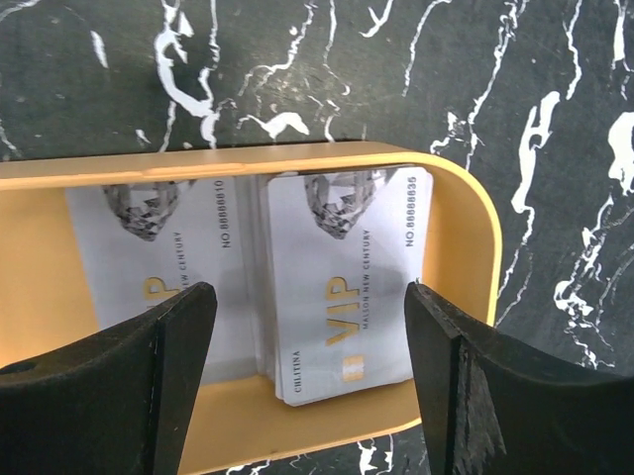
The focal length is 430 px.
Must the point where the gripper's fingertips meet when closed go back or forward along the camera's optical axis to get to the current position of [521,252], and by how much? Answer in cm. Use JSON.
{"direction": "forward", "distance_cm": 4.9}

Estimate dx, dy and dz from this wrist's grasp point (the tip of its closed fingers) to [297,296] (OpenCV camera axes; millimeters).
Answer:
(-3, 1, -3)

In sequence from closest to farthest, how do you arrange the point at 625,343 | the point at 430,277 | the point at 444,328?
the point at 444,328 → the point at 430,277 → the point at 625,343

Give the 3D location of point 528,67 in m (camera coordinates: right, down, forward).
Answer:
(0.085, -0.068, 0.170)

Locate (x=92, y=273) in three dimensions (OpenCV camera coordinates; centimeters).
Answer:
(-7.7, 1.2, 14.9)

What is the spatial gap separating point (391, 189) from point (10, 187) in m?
0.105

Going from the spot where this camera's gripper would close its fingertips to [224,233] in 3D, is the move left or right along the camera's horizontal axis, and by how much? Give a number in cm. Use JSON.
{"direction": "left", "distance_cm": 3.0}

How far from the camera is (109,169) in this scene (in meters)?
0.112

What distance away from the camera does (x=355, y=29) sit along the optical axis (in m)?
0.150

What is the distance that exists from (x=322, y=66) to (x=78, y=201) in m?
0.093

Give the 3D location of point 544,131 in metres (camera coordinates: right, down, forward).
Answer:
(0.097, -0.046, 0.180)

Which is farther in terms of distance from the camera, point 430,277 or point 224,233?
point 430,277

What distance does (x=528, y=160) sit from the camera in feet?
0.601

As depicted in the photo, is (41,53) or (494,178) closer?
(41,53)

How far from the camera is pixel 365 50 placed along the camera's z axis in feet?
0.502

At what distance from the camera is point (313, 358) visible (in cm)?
15.6

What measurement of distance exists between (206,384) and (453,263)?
108 millimetres

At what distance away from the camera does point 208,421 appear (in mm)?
158

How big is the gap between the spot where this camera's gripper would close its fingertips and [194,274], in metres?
0.042

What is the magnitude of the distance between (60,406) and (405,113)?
14.3cm

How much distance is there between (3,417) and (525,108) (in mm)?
190

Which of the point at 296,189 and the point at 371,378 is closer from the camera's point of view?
the point at 296,189

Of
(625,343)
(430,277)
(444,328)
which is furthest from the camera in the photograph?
(625,343)

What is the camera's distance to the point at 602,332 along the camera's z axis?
229 mm

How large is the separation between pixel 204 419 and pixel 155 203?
8.1 cm

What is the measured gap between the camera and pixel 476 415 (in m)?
0.078

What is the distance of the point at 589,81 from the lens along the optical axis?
17.8cm
